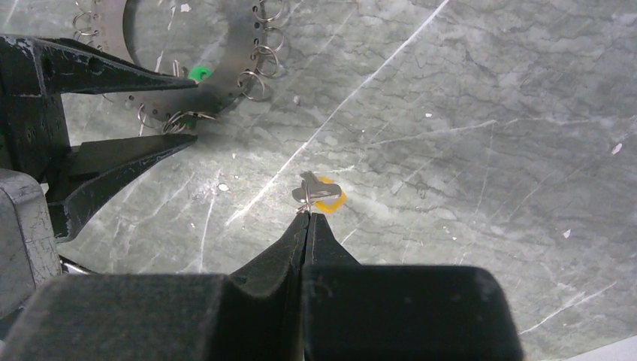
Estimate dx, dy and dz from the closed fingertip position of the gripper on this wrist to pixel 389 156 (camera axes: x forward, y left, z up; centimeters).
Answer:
(9.8, -5.5, 3.5)

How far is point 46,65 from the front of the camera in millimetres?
140

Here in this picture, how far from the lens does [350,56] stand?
23.8 cm

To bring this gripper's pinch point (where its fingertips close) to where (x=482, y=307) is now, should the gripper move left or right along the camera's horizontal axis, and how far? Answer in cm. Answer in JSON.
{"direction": "right", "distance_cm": 2.1}

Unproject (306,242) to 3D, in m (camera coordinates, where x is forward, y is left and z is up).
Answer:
(0.104, 0.006, -0.020)

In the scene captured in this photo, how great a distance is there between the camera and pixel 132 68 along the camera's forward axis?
18.6cm

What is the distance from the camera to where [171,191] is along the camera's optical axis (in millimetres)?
280

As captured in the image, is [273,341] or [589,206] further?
[589,206]

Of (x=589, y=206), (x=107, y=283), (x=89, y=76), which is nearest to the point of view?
(x=107, y=283)

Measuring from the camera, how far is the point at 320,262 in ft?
0.276

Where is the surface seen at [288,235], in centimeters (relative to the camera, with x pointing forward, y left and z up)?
(11.4, 1.3, -1.9)

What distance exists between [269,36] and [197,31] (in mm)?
58

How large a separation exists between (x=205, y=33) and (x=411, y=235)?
0.224 meters

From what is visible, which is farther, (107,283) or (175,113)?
(175,113)

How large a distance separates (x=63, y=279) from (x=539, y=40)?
0.273 meters

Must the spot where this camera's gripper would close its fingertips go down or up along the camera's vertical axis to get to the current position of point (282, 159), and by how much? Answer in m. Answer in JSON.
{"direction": "up", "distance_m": 0.034}

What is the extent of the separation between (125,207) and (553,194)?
350mm

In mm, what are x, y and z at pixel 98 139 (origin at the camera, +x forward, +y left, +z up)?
(281, 196, 34)

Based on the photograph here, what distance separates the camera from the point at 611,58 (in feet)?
0.700

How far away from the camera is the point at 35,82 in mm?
135

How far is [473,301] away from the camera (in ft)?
0.103

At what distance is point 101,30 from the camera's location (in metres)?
0.261

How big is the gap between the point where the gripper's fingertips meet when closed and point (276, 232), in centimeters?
13.0

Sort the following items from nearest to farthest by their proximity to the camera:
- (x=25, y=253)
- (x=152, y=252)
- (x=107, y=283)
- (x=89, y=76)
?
(x=107, y=283), (x=25, y=253), (x=89, y=76), (x=152, y=252)

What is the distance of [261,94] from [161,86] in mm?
72

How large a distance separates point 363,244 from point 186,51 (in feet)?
0.681

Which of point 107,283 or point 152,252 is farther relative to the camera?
point 152,252
